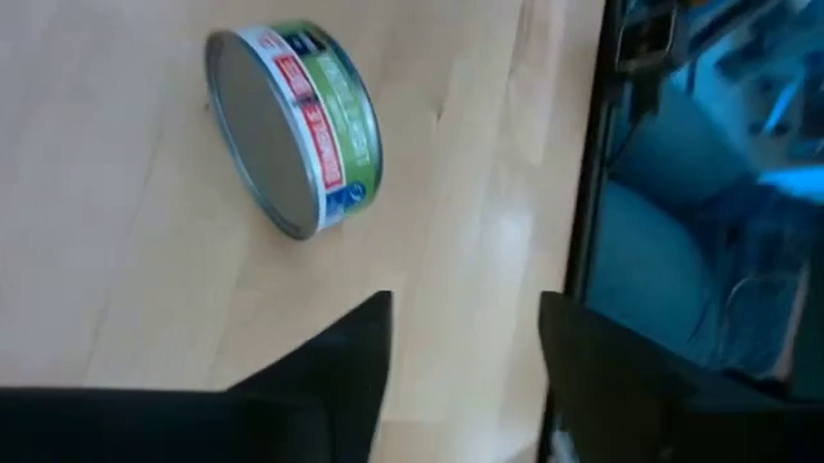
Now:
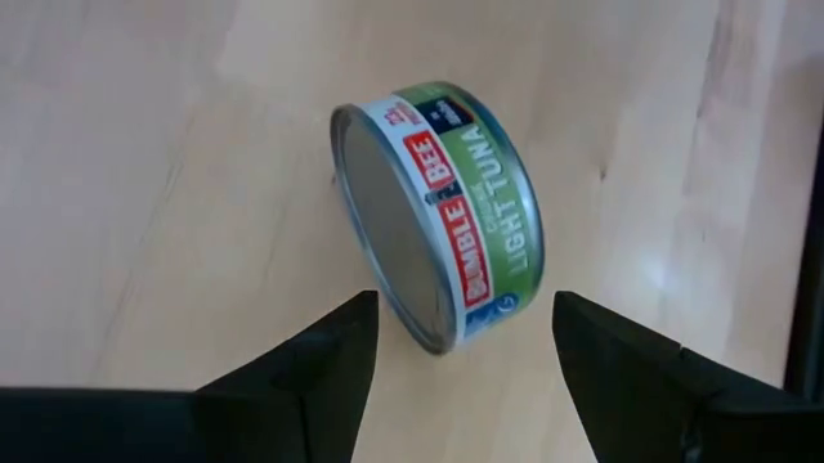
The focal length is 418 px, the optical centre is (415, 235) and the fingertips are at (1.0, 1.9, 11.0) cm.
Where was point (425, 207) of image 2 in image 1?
[292, 109]
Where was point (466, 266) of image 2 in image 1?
[324, 154]
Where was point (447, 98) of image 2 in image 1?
[306, 31]
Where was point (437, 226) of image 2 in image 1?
[300, 123]
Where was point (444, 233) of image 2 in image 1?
[306, 128]
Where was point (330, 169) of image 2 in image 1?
[203, 96]
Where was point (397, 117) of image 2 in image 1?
[266, 42]
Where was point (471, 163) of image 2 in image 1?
[325, 79]
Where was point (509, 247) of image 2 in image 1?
[355, 144]
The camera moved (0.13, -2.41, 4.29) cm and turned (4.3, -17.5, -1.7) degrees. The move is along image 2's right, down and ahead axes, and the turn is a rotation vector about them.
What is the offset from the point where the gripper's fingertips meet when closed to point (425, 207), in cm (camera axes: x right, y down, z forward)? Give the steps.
In image 1: (292, 109)
Lens distortion: small
Without the rotation = (292, 109) rotated by (-4.3, 17.5, 1.7) degrees = (427, 145)
Shift in y = 145 - 207 = -62 px
Pixels from centre = 145 - 235 = -90 px
Depth = (focal length * move down - pixels from centre * move ahead) / shift = (418 * (-2.41) - (-90) * 4.29) / (-62) = (-1007.38 - (-386.1)) / (-62) = -621.28 / (-62) = 10.0 cm
Right of the camera = (x - centre x) * depth / focal length = (425 - 415) * 10.0 / 418 = 0.2 cm
Down from the camera = (y - centre y) * depth / focal length = (207 - 235) * 10.0 / 418 = -0.7 cm
From the fingertips = (right, down, depth) - fingertips = (0.2, -0.7, 10.0) - (1.0, 1.9, 11.0) = (-0.8, -2.6, -1.0) cm
Would the fingertips close on that exact spot? no
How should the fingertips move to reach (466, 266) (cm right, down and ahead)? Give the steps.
In image 1: (324, 154)
Lens distortion: small
Without the rotation = (324, 154) rotated by (-4.3, 17.5, 1.7) degrees = (455, 187)
Shift in y = 187 - 266 = -79 px
Pixels from centre = 187 - 235 = -48 px
Depth = (focal length * move down - pixels from centre * move ahead) / shift = (418 * (-2.41) - (-48) * 4.29) / (-79) = (-1007.38 - (-205.92)) / (-79) = -801.46 / (-79) = 10.1 cm
Right of the camera = (x - centre x) * depth / focal length = (466 - 415) * 10.1 / 418 = 1.2 cm
Down from the camera = (y - centre y) * depth / focal length = (266 - 235) * 10.1 / 418 = 0.7 cm
From the fingertips = (right, down, depth) - fingertips = (1.2, 0.7, 10.1) - (1.0, 1.9, 11.0) = (0.2, -1.2, -0.9) cm
Would the fingertips close on that exact spot? maybe
